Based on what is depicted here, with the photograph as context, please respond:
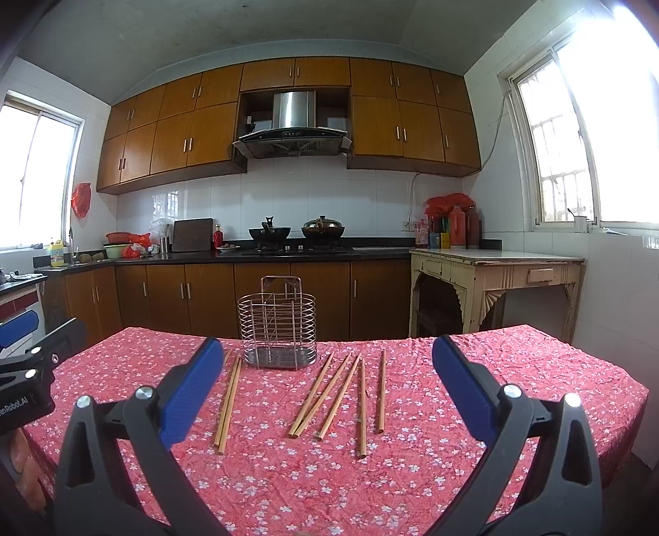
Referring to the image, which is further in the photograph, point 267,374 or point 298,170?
point 298,170

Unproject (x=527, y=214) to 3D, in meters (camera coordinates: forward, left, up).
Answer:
(1.264, -1.318, 0.360)

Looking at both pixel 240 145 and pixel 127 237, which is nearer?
pixel 240 145

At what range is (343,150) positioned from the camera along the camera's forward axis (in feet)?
6.214

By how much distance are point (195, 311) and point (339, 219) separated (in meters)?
1.315

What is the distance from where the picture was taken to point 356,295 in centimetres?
157.4

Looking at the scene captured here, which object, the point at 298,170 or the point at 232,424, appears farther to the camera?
the point at 298,170

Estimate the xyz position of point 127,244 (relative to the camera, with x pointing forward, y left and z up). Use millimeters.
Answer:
(1761, 1828, 222)

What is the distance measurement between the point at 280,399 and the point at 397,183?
2.047 meters

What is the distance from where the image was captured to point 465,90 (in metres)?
1.597

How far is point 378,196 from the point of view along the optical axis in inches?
80.60

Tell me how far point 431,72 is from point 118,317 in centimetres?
335.2

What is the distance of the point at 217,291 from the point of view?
1.539m

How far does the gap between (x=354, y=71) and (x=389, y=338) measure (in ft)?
6.753

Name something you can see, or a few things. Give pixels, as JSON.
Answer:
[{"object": "desk", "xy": [288, 487]}]

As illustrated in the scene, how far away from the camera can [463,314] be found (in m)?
0.858

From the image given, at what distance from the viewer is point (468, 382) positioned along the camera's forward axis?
0.250ft

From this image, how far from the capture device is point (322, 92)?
65.70 inches
